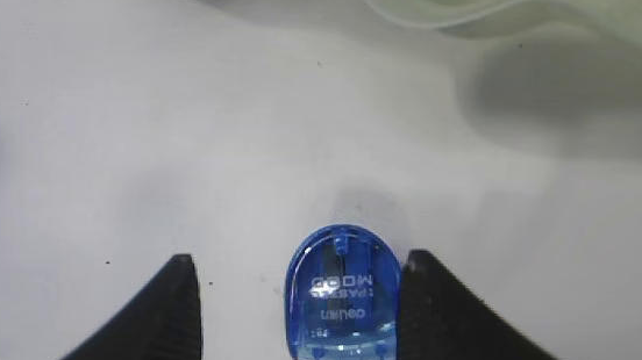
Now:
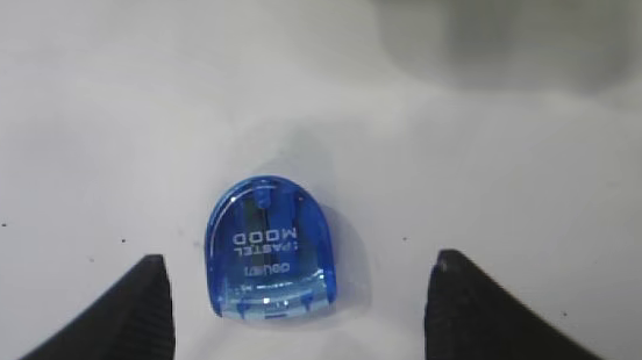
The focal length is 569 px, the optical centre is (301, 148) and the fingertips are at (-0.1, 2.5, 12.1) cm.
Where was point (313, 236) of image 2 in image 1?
[388, 287]
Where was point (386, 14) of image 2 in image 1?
[468, 87]
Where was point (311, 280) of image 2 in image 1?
[385, 331]
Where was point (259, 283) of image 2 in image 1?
[335, 328]
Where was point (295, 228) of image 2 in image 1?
[371, 276]
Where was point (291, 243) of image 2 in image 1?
[366, 289]
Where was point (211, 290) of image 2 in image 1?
[288, 333]
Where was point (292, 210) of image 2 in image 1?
[369, 259]
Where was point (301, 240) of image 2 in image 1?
[377, 289]
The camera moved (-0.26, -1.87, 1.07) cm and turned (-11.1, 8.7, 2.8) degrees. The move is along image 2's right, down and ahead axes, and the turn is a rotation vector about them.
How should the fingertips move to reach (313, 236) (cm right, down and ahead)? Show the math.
Match in image 1: (388, 287)
Lens distortion: small
Corrected for the turn = (388, 287) rotated by (11.1, -8.7, -2.8) degrees = (303, 171)
Parallax in y = 171 − 236 = -65 px
Pixels from centre = 171 − 148 = 23 px
Depth = (focal length × move down − pixels from centre × move ahead) ÷ parallax = (569 × (-1.87) − 23 × 1.07) ÷ (-65) = (-1064.03 − 24.61) ÷ (-65) = -1088.64 ÷ (-65) = 16.7 cm
Right of the camera = (x − centre x) × depth ÷ focal length = (313 − 301) × 16.7 ÷ 569 = 0.4 cm
Down from the camera = (y − centre y) × depth ÷ focal length = (236 − 148) × 16.7 ÷ 569 = 2.6 cm
Offset = (right, down, depth) − fingertips = (0.4, 2.6, 16.7) − (-0.1, 2.5, 12.1) = (0.5, 0.1, 4.6) cm
Would the fingertips close on that exact spot? no
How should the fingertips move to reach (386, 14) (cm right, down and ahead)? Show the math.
Match in image 1: (468, 87)
Lens distortion: small
Corrected for the turn = (468, 87) rotated by (11.1, -8.7, -2.8) degrees = (376, -31)
Parallax in y = -31 − 14 = -45 px
Pixels from centre = -31 − 148 = -179 px
Depth = (focal length × move down − pixels from centre × move ahead) ÷ parallax = (569 × (-1.87) − (-179) × 1.07) ÷ (-45) = (-1064.03 − (-191.53)) ÷ (-45) = -872.5 ÷ (-45) = 19.4 cm
Right of the camera = (x − centre x) × depth ÷ focal length = (386 − 301) × 19.4 ÷ 569 = 2.9 cm
Down from the camera = (y − centre y) × depth ÷ focal length = (14 − 148) × 19.4 ÷ 569 = -4.6 cm
Offset = (right, down, depth) − fingertips = (2.9, -4.6, 19.4) − (-0.1, 2.5, 12.1) = (3.0, -7.1, 7.3) cm
Would the fingertips close on that exact spot? no
